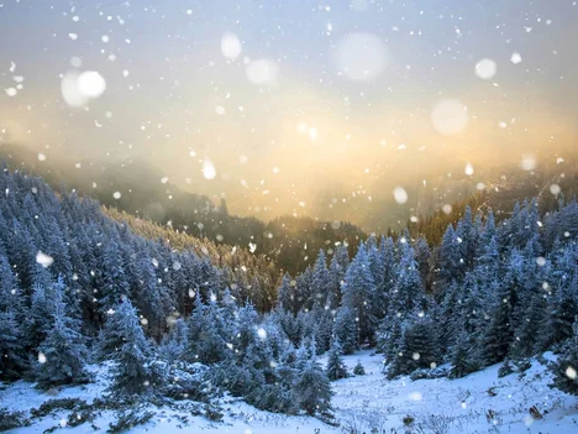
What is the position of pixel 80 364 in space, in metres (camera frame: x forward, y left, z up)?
(20.40, 11.23, -7.96)

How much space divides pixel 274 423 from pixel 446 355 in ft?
62.9

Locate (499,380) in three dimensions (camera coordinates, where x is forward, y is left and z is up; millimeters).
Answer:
(19358, -11118, -8606)

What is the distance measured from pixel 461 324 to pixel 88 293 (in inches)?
1850

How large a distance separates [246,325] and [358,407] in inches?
307

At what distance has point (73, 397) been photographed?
17983mm

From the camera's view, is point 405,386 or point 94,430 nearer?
point 94,430

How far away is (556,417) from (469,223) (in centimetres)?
5847

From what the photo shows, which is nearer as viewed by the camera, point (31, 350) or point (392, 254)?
point (31, 350)

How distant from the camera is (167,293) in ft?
205

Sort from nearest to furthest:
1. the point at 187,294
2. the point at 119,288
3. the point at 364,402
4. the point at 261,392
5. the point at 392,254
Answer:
the point at 261,392 → the point at 364,402 → the point at 119,288 → the point at 392,254 → the point at 187,294

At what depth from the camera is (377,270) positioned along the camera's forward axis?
57617 millimetres

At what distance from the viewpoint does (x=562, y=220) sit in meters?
55.8

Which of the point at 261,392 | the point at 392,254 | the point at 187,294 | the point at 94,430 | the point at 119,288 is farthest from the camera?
the point at 187,294

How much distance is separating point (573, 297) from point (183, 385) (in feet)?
75.2

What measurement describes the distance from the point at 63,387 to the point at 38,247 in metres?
41.2

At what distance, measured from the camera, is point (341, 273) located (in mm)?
68405

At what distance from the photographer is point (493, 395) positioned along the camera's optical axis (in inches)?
667

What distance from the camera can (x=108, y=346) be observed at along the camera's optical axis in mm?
19778

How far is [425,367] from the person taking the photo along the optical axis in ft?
94.4

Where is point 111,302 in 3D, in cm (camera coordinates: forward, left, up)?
(4970, 2334, -1127)

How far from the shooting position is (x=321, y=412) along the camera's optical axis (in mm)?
17666

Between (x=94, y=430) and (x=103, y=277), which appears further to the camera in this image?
(x=103, y=277)
